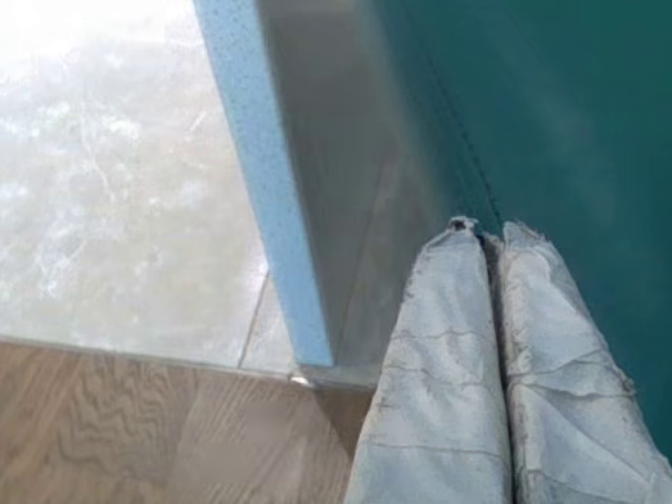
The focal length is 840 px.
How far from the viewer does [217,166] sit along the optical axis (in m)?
1.081

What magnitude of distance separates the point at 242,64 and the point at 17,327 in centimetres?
52.5

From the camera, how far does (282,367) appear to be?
2.958 feet

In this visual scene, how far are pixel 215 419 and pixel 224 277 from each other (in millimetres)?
179

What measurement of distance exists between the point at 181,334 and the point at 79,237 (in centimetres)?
19.8

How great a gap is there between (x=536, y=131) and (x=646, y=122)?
0.036 meters

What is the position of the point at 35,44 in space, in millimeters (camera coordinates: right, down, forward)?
(-423, -293, 1253)

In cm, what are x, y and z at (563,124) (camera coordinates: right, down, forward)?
(7.3, -4.1, 26.6)

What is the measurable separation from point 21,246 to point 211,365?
29.8cm

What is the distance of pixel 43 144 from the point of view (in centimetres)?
113.3

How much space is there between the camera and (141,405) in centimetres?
89.2

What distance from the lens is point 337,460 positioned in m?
0.834

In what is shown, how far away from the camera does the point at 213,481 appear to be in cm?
83.3

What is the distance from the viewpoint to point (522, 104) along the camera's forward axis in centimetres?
26.8

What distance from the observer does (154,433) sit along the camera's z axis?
2.855 ft

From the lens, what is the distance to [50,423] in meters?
0.891

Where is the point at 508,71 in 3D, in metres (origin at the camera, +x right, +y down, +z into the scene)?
(0.057, -0.059, 0.273)
